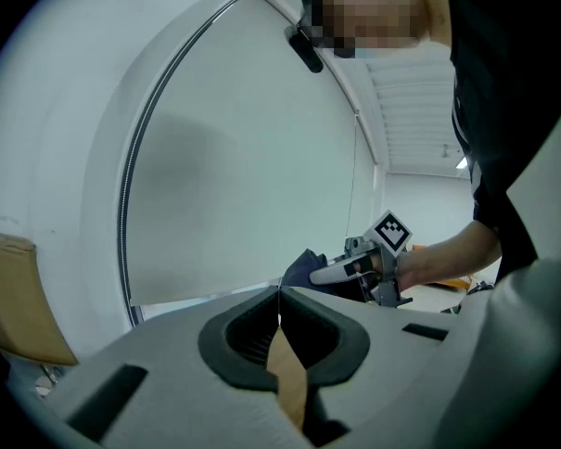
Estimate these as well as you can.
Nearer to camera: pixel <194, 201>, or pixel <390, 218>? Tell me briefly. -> Of pixel <194, 201> and pixel <390, 218>, nearest the camera position is pixel <390, 218>.
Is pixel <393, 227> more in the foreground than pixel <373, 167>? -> Yes
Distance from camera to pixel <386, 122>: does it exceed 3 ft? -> Yes
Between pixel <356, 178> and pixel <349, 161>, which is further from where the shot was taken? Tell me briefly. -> From the camera's viewpoint, the farther of pixel <349, 161> and pixel <356, 178> is pixel <356, 178>.
